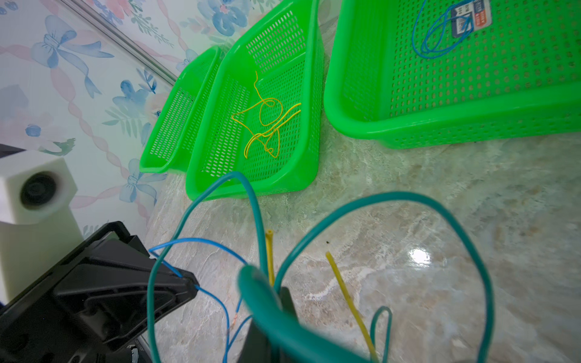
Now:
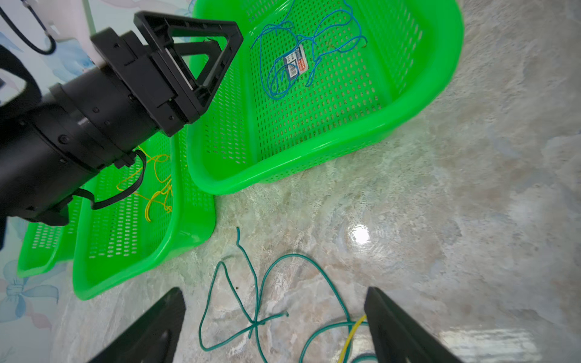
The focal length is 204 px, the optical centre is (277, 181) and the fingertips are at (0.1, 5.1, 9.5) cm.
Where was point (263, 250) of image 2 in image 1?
[368, 216]
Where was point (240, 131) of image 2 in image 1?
[373, 86]
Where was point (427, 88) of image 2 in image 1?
out of view
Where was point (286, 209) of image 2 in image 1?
[410, 182]
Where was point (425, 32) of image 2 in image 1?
out of view
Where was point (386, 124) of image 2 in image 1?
out of view
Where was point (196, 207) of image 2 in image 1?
[309, 152]
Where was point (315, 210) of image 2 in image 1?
[455, 193]
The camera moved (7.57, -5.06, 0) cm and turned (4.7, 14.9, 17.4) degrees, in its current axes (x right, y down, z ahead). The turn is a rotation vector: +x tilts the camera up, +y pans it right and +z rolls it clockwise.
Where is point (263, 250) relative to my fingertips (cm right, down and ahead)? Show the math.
Same point in image 1: (368, 216)
Lens distortion: small
Corrected for the turn = (368, 216) rotated by (-4.7, -14.9, -17.4) degrees = (319, 210)
Shift in x = 319 - 263 = 56 px
Pixels from centre = 319 - 277 = 42 px
Depth = (focal length * move right - pixels from centre * move ahead) / shift = (204 * 7.57 - 42 * 0) / 56 = (1544.28 - 0) / 56 = 1544.28 / 56 = 27.6 cm
Right of the camera: about -1.9 cm
Down from the camera: about 8.7 cm
From the fingertips = (right, down, depth) - fingertips = (-1.9, 8.7, 27.6) - (0.1, 5.1, 9.5) = (-2.0, 3.6, 18.1) cm
Between the fingers? no
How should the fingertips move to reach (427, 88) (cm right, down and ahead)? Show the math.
Same point in image 1: out of view, so can't triangulate
Estimated depth: about 13.6 cm
Right of the camera: about 10.1 cm
Down from the camera: about -5.8 cm
From the fingertips = (right, down, depth) - fingertips = (10.1, -5.8, 13.6) - (0.1, 5.1, 9.5) = (10.0, -10.9, 4.1) cm
Between the fingers? no
